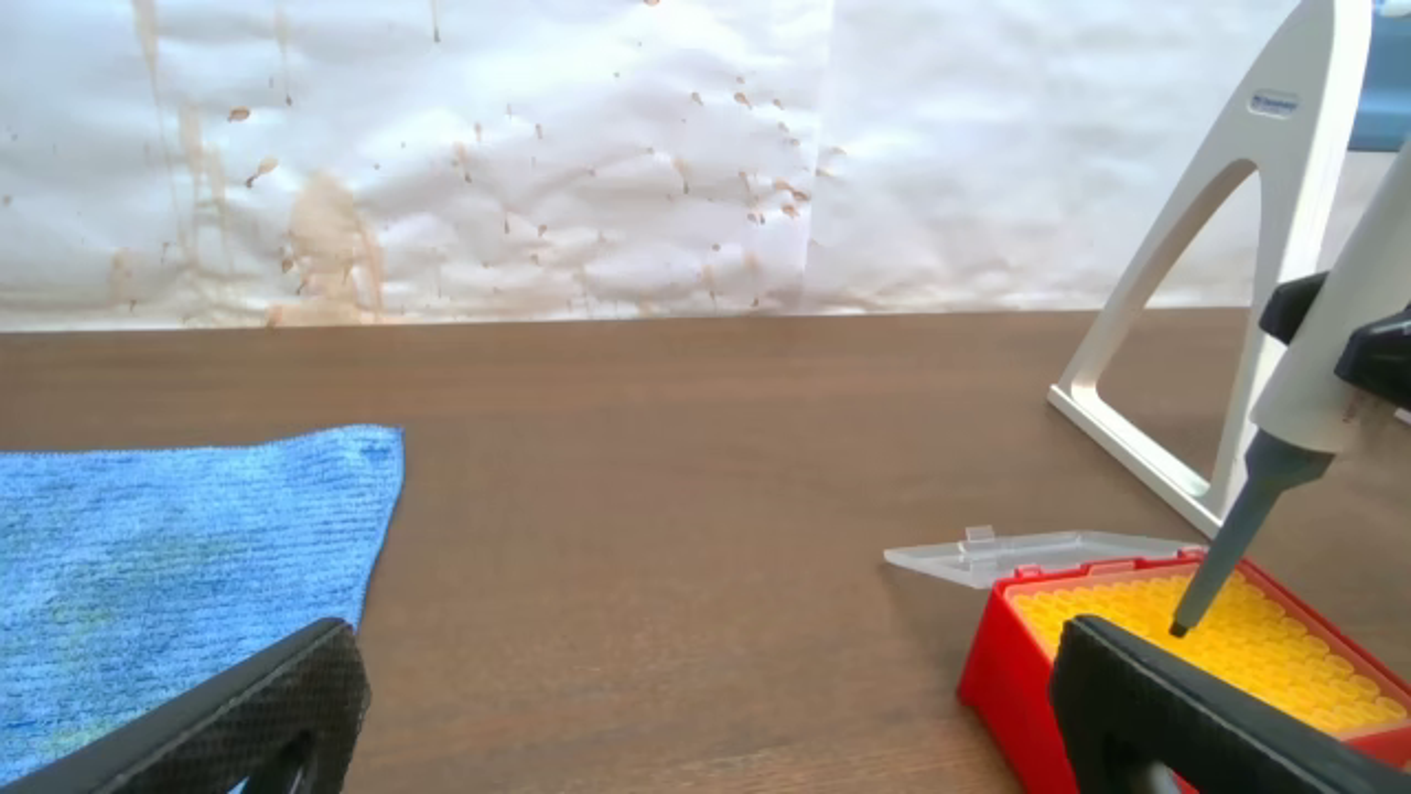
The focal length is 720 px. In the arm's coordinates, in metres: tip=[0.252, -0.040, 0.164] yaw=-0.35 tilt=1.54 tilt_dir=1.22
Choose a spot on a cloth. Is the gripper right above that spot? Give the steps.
Cloth: pixel (179, 561)
Going straight down, the gripper lands: below the image
Gap right in the image ≈ -0.239 m
Gap up in the image ≈ 0.173 m
Image right, in the arm's axes = (cos(yaw), sin(yaw)) = (cos(-0.35), sin(-0.35)) = (0.939, -0.343)
Image up, in the arm's axes = (-sin(yaw), cos(yaw)) = (0.343, 0.939)
Move = gap right × image right + gap up × image up = -0.239 × (0.939, -0.343) + 0.173 × (0.343, 0.939) = (-0.165, 0.244) m
Target = tip + move = (0.252, -0.040) + (-0.165, 0.244) = (0.087, 0.204) m
Distance to move = √((-0.165)² + 0.244²) = 0.295 m
Lined up (within 0.02 m)? 0.295 ≥ 0.02, so no
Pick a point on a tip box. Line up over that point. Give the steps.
Tip box: pixel (1037, 649)
Going straight down, the gripper lands: below the image
Gap right in the image ≈ 0.127 m
Gap up in the image ≈ 0.123 m
Image right, in the arm's axes = (cos(yaw), sin(yaw)) = (cos(-0.35), sin(-0.35)) = (0.939, -0.343)
Image up, in the arm's axes = (-sin(yaw), cos(yaw)) = (0.343, 0.939)
Move = gap right × image right + gap up × image up = 0.127 × (0.939, -0.343) + 0.123 × (0.343, 0.939) = (0.161, 0.072) m
Target = tip + move = (0.252, -0.040) + (0.161, 0.072) = (0.413, 0.032) m
Distance to move = √(0.161² + 0.072²) = 0.176 m
Lined up before the move (within 0.02 m)? 0.176 ≥ 0.02, so no
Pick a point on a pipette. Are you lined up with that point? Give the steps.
Pipette: pixel (1306, 365)
Going straight down, the gripper lands: below the image
Gap right in the image ≈ 0.172 m
Gap up in the image ≈ 0.130 m
Image right, in the arm's axes = (cos(yaw), sin(yaw)) = (cos(-0.35), sin(-0.35)) = (0.939, -0.343)
Image up, in the arm's axes = (-sin(yaw), cos(yaw)) = (0.343, 0.939)
Move = gap right × image right + gap up × image up = 0.172 × (0.939, -0.343) + 0.130 × (0.343, 0.939) = (0.206, 0.063) m
Target = tip + move = (0.252, -0.040) + (0.206, 0.063) = (0.458, 0.023) m
Distance to move = √(0.206² + 0.063²) = 0.215 m
Lined up (within 0.02 m)? 0.215 ≥ 0.02, so no
